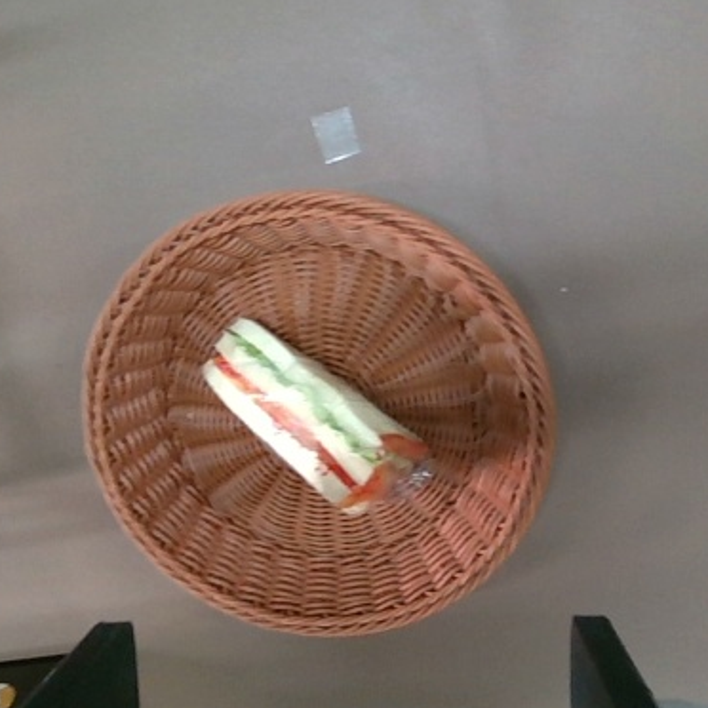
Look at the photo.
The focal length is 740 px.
<question>Say how far the sandwich seen at (318, 413) is from the basket seen at (170, 463). Answer in m.</question>
<answer>0.130</answer>
<question>Not the length, the width: how wide is the basket? Answer in m.</question>
<answer>0.293</answer>
<question>Across, is the sandwich bigger than 0.1 metres? (yes/no)</question>
<answer>No</answer>
<question>how long the sandwich in real life
Answer in m.</question>
<answer>0.145</answer>
